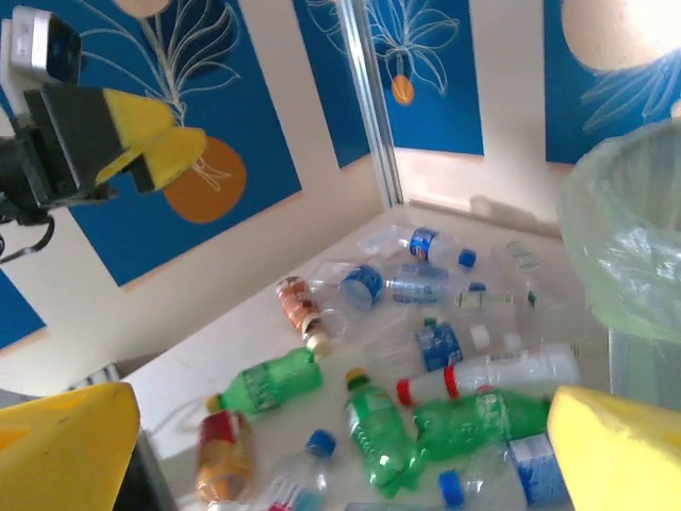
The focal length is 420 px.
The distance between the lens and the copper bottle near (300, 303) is 0.680 m.
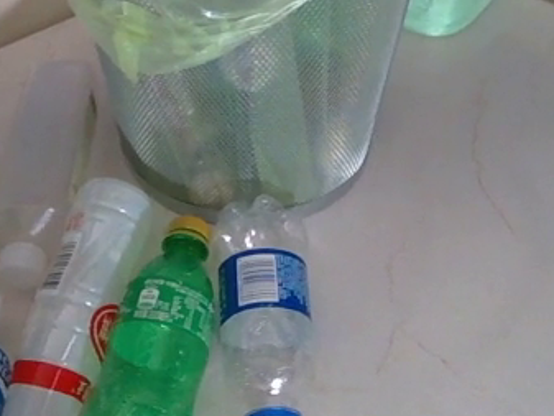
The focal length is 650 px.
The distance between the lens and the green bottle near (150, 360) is 0.361 m.
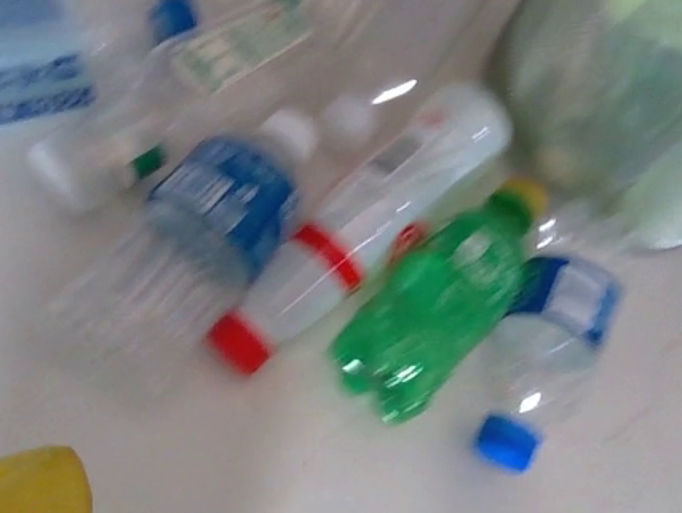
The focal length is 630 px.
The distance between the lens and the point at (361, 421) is 0.326 m.
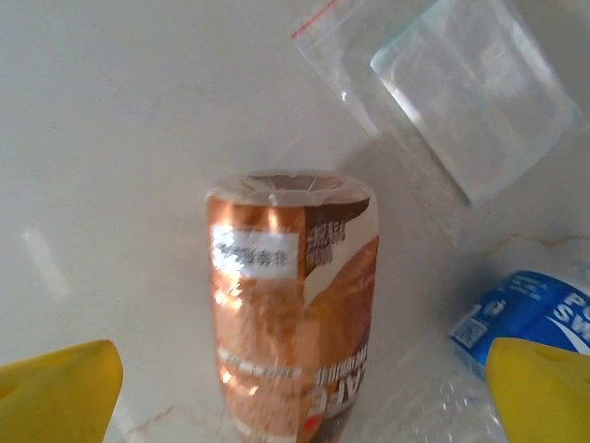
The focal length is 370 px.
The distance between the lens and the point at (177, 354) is 0.165 m.
